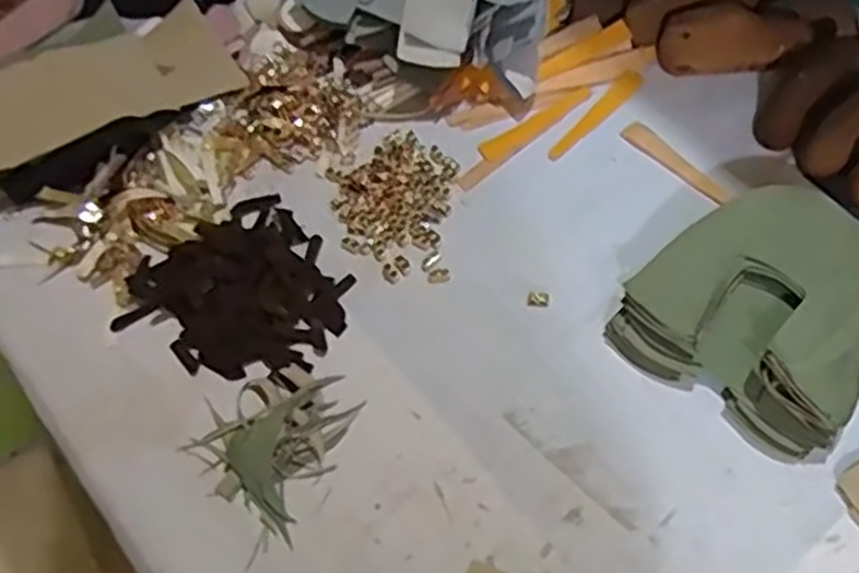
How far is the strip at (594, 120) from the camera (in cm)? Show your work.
Opposite edges: (551, 160), (638, 72)
Actual size ≈ 10.9 cm
Apparent size = √((638 - 551)² + (160 - 72)²) = 124 px
Focal length ≈ 810 px
Depth = focal length · actual size / apparent size = 810 · 10.9 / 124 = 71.2 cm
